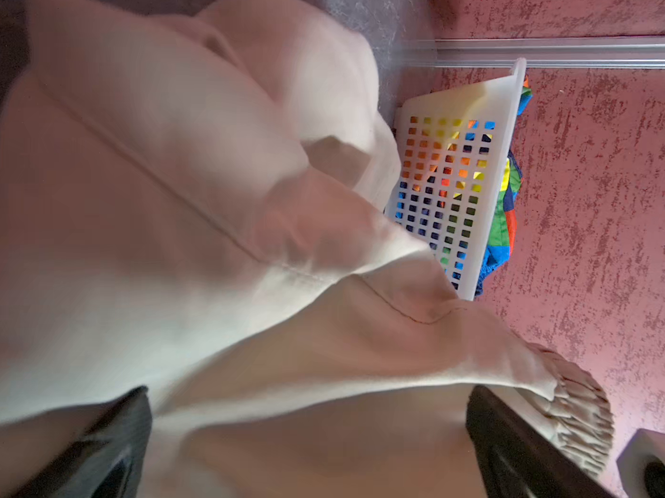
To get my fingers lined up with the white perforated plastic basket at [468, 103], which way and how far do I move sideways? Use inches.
About 5.8 inches to the right, I think.
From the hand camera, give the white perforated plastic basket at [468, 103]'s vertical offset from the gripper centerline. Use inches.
That's 1.9 inches up, gripper frame.
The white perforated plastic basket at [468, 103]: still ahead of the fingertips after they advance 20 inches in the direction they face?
No
